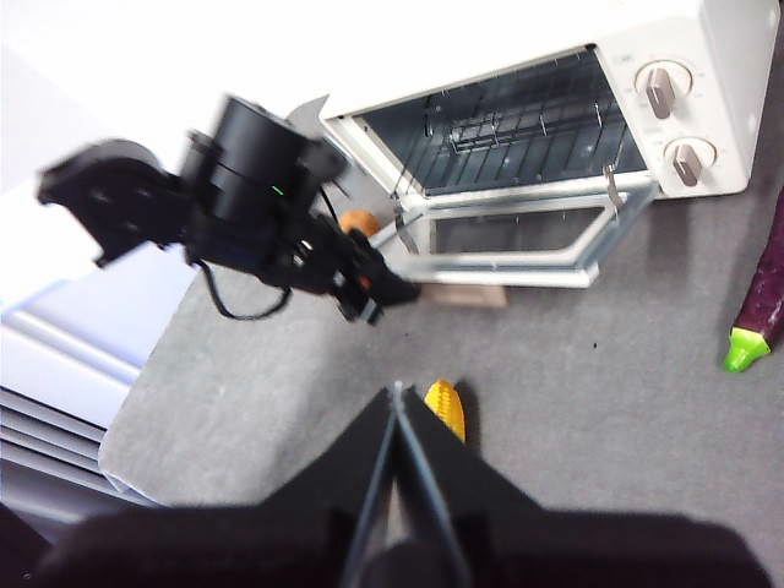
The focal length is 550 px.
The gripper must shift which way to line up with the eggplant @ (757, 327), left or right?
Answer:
Right
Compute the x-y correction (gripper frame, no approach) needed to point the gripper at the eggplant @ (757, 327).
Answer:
Right 24.9 centimeters / down 9.1 centimeters
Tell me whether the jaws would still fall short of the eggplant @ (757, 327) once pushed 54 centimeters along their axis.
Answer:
No
